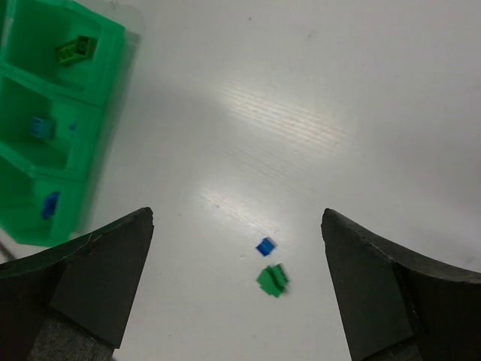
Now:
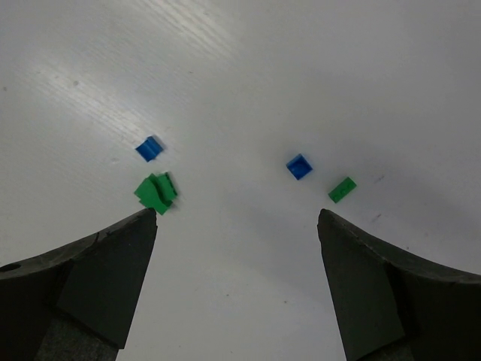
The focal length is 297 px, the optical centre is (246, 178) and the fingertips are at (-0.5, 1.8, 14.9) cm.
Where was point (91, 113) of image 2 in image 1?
[226, 225]
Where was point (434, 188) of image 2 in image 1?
out of view
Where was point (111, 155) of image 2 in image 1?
[240, 253]
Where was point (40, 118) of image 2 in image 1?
[197, 231]
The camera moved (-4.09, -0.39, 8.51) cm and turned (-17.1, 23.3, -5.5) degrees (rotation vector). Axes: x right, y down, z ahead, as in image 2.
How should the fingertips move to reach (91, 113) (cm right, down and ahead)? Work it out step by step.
In image 1: (226, 225)
Lens distortion: small, but the point shifts too little to triangulate reliably
Depth ≈ 25.3 cm
Right of the camera ≈ -13.4 cm
Down from the camera ≈ -5.7 cm
From the fingertips = (right, down, depth) - fingertips = (-13.4, -5.7, 25.3) - (-0.5, 1.8, 14.9) = (-12.9, -7.5, 10.4) cm
Between the fingers? no
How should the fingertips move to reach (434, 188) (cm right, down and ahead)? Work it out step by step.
In image 1: out of view, so can't triangulate
Depth ≈ 25.6 cm
Right of the camera ≈ 16.4 cm
Down from the camera ≈ 0.8 cm
From the fingertips = (right, down, depth) - fingertips = (16.4, 0.8, 25.6) - (-0.5, 1.8, 14.9) = (16.9, -1.0, 10.7) cm
Between the fingers? no
